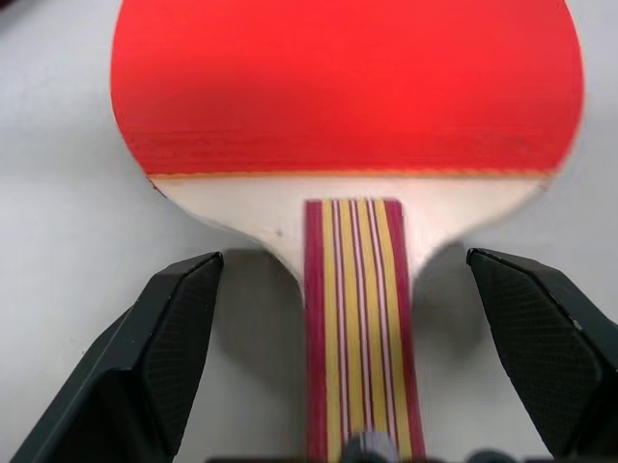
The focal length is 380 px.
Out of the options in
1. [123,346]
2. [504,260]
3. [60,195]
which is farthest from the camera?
[60,195]

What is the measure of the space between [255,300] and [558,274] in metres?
0.072

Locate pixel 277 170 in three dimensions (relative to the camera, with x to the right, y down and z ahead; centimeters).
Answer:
(-0.7, -1.6, 9.9)

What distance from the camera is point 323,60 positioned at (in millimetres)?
106

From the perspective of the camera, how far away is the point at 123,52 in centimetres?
10.4

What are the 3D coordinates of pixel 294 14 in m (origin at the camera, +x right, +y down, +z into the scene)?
(-0.003, -0.061, 0.107)

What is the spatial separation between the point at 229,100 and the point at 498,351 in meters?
0.091

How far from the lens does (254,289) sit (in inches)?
4.18

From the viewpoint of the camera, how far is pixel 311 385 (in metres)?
0.077

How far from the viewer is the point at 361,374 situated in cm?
7.6

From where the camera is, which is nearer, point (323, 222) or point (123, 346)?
point (123, 346)

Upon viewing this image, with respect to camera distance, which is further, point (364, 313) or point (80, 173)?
point (80, 173)

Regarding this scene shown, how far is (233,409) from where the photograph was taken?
9.2 centimetres

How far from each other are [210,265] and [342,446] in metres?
0.047

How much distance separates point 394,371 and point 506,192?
0.057 meters

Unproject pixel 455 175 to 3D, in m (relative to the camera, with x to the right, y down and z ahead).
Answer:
(0.040, -0.015, 0.100)

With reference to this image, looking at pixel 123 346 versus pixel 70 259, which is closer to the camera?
pixel 123 346

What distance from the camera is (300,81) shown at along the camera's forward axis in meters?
0.105

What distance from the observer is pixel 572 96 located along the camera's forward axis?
10.4 centimetres

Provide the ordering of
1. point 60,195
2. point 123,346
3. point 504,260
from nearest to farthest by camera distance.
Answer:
point 123,346 → point 504,260 → point 60,195

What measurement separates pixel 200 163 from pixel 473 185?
72mm

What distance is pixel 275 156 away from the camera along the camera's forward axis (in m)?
0.100

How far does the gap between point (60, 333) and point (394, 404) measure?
89 mm
